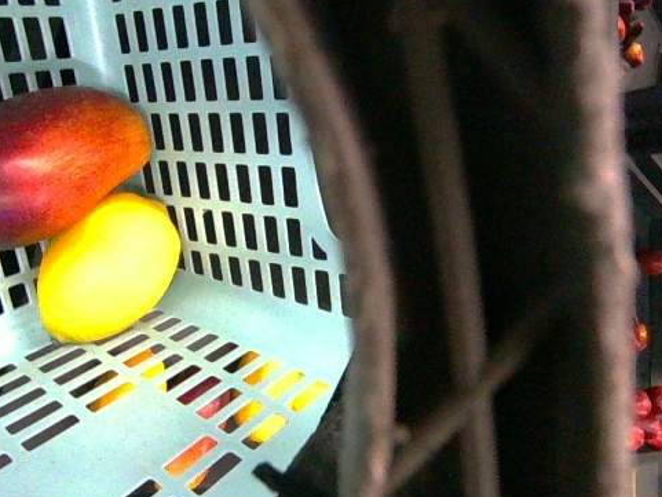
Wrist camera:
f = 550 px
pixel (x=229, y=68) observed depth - 0.263 metres
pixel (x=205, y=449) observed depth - 0.228 metres
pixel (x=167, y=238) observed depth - 0.305 metres
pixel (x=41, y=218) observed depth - 0.244 metres
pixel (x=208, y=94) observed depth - 0.274 metres
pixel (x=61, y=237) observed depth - 0.274 metres
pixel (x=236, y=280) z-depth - 0.308 metres
